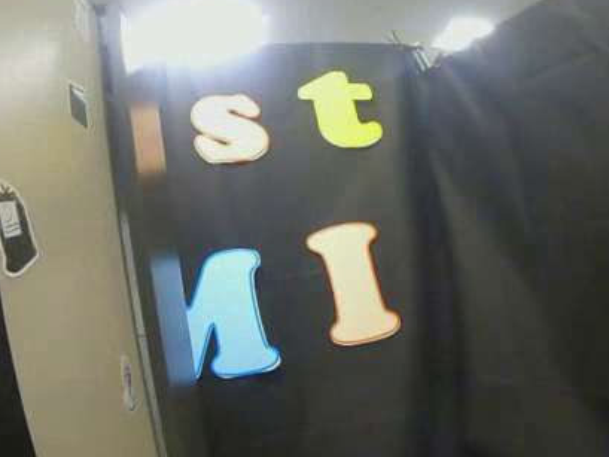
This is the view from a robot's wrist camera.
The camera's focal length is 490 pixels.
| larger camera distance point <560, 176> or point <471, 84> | point <471, 84> |
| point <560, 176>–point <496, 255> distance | 0.241 m |
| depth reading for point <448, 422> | 0.957 m |
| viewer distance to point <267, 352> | 0.965 m |
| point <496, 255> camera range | 0.974 m |
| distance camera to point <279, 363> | 0.959 m |
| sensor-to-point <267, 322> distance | 0.986 m |
